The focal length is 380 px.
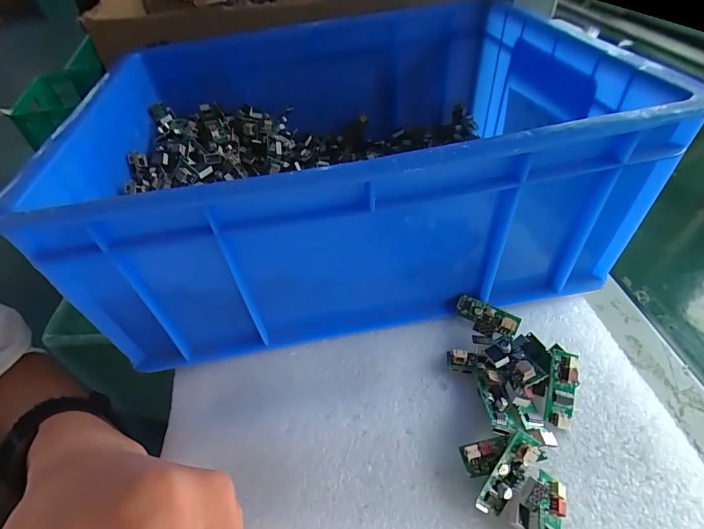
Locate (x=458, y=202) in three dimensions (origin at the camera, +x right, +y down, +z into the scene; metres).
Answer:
(0.050, -0.029, 0.180)

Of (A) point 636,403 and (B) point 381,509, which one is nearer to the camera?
(B) point 381,509

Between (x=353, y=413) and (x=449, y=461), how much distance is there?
0.055 meters

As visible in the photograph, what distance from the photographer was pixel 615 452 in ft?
0.613

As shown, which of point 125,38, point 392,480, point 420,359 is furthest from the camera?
point 125,38

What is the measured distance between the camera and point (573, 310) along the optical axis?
0.812 ft

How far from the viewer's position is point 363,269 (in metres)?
0.223

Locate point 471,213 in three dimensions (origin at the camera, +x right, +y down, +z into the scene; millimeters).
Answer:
(60, -25, 190)

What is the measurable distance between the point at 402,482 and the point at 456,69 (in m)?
0.388

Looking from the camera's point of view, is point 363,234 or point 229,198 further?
point 363,234

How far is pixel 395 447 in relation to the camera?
19.4 cm

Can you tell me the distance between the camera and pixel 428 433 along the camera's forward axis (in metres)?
0.199

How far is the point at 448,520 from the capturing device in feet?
0.560

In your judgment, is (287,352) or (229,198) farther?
(287,352)

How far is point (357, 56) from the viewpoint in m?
0.347

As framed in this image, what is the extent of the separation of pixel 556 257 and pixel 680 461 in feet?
0.393

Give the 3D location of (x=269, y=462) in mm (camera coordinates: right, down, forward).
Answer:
(-43, 104, 194)

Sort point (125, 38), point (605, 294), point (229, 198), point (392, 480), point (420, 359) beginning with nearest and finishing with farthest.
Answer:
point (229, 198)
point (392, 480)
point (420, 359)
point (605, 294)
point (125, 38)

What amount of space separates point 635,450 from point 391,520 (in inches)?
4.93

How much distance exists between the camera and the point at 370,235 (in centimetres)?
19.7

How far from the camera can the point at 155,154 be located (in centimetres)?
30.3

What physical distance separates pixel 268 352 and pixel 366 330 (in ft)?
0.213

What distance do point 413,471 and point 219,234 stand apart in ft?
0.492
